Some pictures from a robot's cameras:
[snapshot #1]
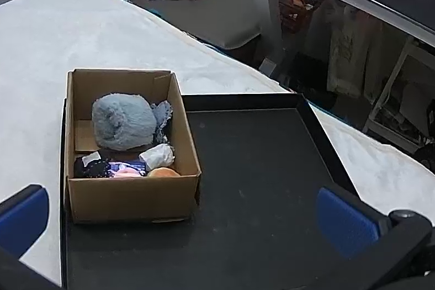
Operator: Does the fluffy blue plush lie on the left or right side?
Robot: left
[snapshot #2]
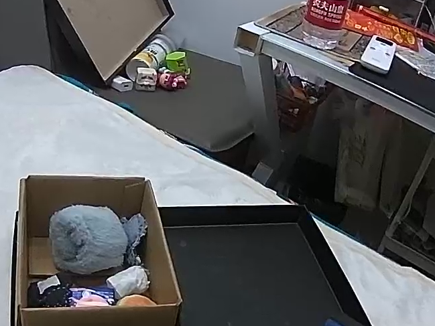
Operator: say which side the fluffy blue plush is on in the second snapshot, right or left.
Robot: left
